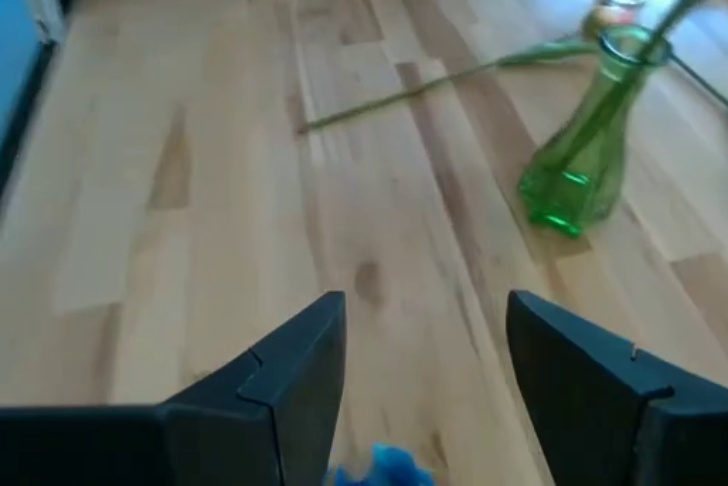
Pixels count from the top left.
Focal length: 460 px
**How far left/right must the TCP travel to sit in line with the green vase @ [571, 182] in cm? Number only. Positive means right.**
10.3

**Along the viewing direction, how far away is the green vase in cm? Number only.**
29.1

